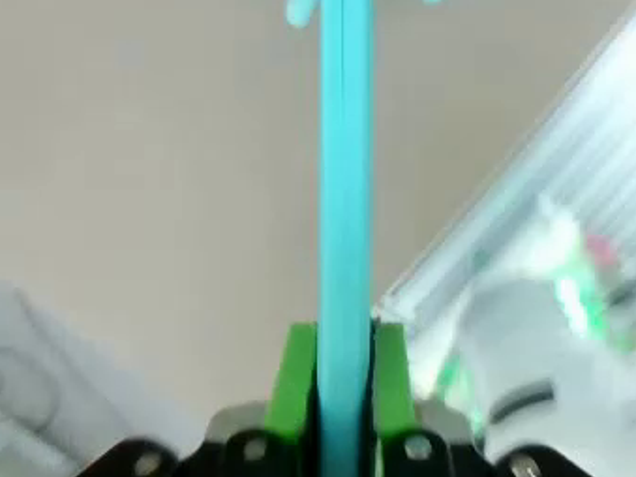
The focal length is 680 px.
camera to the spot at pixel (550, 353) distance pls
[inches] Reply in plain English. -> 21.4 inches or so.
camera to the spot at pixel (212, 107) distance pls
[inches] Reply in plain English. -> 19.1 inches or so.
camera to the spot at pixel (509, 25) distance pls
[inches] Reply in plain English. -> 17.0 inches or so.
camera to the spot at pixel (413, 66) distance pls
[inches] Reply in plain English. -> 17.9 inches or so.
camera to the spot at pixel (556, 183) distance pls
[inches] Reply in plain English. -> 24.2 inches or so.
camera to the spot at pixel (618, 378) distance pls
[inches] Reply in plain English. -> 22.8 inches or so.
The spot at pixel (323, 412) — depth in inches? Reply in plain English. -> It's 4.9 inches away.
